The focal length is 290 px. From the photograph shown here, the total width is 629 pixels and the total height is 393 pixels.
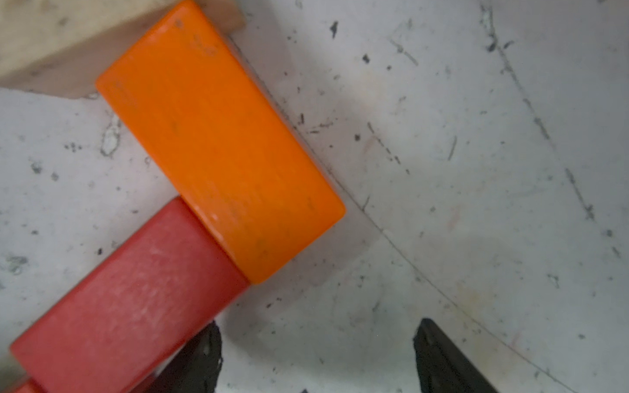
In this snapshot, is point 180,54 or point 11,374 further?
point 11,374

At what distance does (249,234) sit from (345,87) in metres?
0.054

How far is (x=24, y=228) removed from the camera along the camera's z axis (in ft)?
0.328

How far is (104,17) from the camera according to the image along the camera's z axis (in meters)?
0.062

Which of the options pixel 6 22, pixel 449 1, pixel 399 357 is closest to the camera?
pixel 6 22

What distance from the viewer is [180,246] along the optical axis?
0.240ft

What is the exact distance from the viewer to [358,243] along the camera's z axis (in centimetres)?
10.3

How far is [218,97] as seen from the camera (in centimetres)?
6.6

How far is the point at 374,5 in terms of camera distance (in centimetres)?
9.0

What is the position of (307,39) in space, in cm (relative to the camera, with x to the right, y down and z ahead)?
(-0.2, -4.8, 9.1)

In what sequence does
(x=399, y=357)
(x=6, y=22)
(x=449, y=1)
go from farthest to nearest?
(x=399, y=357) → (x=449, y=1) → (x=6, y=22)

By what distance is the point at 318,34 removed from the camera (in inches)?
3.58

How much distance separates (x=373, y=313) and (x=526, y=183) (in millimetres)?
68

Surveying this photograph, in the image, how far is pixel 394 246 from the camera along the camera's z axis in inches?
4.09

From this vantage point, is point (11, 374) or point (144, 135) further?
point (11, 374)

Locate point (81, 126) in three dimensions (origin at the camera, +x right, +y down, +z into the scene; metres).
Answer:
(-0.077, -0.022, 0.095)

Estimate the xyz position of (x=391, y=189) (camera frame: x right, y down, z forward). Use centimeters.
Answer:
(2.6, -0.3, 10.0)

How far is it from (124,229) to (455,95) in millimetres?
119

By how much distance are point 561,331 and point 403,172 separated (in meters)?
0.081

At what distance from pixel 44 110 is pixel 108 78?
50mm

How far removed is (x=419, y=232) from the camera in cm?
10.3

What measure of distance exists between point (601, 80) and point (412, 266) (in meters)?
0.086

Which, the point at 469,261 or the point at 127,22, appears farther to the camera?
the point at 469,261
